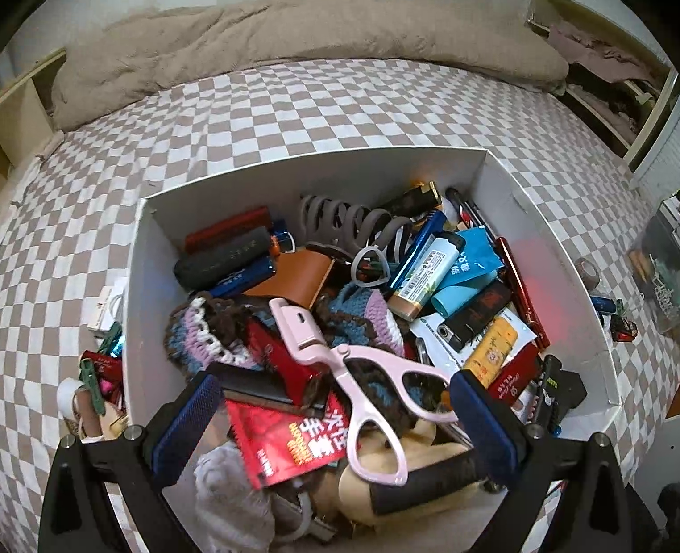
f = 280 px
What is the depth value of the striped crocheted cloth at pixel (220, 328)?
165 millimetres
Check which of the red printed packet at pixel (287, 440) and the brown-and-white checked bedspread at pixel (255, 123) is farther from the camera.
the brown-and-white checked bedspread
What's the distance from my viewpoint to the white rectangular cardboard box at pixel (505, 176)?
210 millimetres
